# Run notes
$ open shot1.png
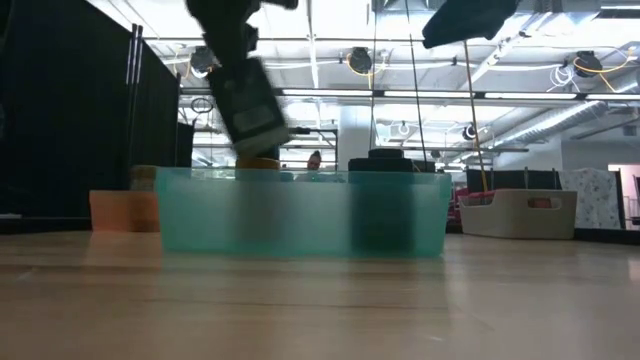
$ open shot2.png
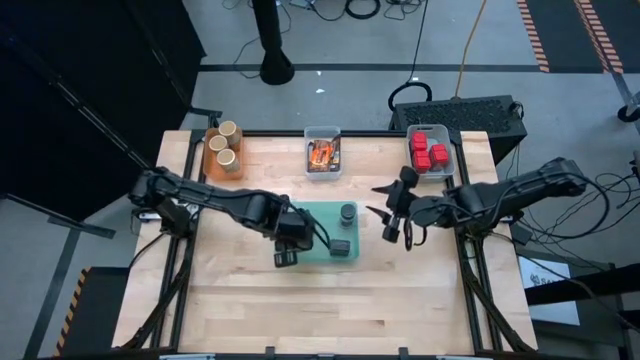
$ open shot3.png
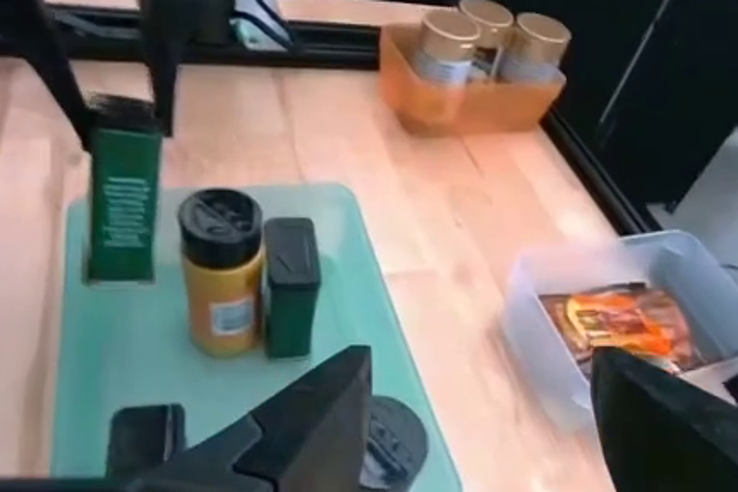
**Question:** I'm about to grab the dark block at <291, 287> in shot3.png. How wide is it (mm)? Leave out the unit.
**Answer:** 29

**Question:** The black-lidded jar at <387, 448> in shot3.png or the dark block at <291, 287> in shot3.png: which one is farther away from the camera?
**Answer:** dark block

